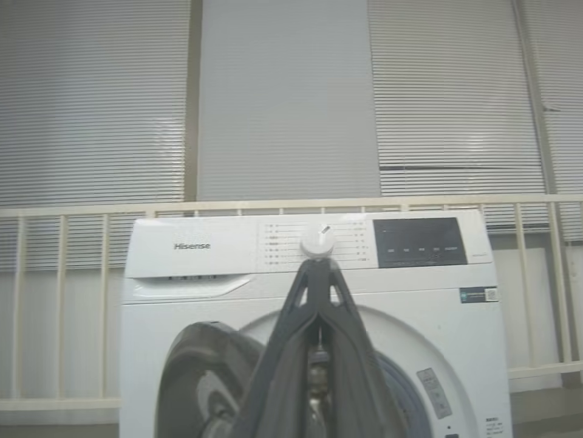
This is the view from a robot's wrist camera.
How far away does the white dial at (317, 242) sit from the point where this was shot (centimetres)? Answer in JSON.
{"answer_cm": 43.9}
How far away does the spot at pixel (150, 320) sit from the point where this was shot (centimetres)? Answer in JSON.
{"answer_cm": 42.7}
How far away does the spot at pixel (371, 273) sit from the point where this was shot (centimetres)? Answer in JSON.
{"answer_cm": 43.6}
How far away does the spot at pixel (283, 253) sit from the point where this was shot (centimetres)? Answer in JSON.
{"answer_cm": 44.3}
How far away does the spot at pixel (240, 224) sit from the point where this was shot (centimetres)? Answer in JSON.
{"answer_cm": 45.6}
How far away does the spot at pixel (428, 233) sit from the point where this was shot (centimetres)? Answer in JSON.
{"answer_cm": 44.8}
